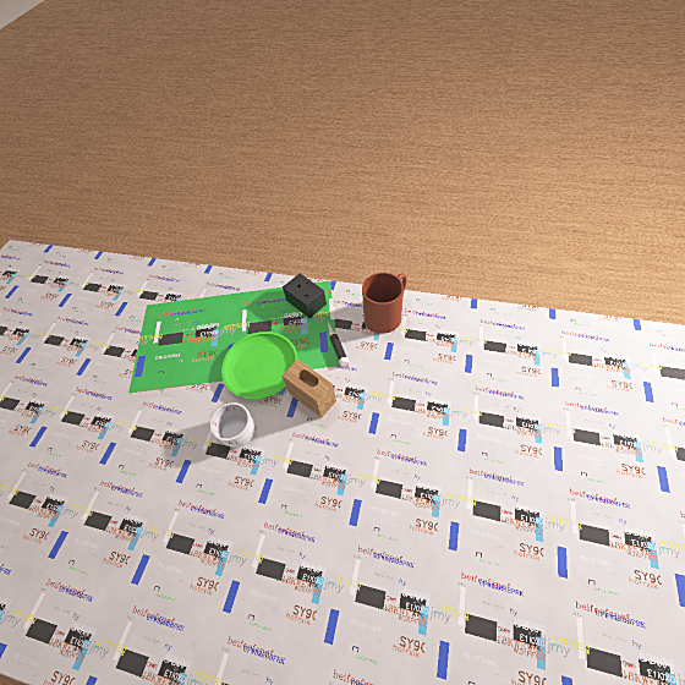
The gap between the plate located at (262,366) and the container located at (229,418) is 0.026 metres.
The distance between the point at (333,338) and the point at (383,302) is 0.140 metres.
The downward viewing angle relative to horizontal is 57°.
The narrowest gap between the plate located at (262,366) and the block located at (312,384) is 0.009 metres.
